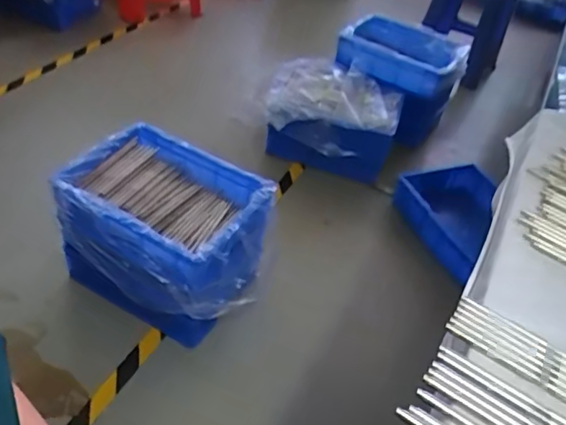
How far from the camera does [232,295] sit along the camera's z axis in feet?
3.921

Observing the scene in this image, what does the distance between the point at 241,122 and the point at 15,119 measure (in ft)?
2.270

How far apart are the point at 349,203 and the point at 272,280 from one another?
400 millimetres

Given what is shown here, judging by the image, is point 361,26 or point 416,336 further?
point 361,26

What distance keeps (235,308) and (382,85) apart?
2.891ft

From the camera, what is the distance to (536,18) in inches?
82.19

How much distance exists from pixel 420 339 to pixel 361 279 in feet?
0.843

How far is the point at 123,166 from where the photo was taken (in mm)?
1222

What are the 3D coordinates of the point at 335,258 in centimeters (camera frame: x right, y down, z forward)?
(14.9, 13.2, 156.2)

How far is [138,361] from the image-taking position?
121.4cm

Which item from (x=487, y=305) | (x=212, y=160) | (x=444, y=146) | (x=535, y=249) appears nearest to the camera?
(x=487, y=305)

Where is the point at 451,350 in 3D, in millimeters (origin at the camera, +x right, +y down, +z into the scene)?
(140, 114, 454)

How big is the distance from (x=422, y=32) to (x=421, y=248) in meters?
0.654

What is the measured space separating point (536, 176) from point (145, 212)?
79.3cm

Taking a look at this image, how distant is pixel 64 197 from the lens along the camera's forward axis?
1.105 m

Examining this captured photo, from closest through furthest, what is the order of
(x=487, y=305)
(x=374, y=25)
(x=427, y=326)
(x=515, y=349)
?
(x=515, y=349) → (x=487, y=305) → (x=427, y=326) → (x=374, y=25)

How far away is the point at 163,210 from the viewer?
1183 mm

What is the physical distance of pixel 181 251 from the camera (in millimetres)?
1061

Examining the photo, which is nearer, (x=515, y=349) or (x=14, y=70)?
(x=515, y=349)

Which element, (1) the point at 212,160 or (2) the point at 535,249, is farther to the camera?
(1) the point at 212,160

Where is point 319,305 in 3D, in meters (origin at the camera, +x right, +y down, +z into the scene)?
(0.092, 0.235, 1.391)

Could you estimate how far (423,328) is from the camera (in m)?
1.342

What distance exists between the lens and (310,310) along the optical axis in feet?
4.537
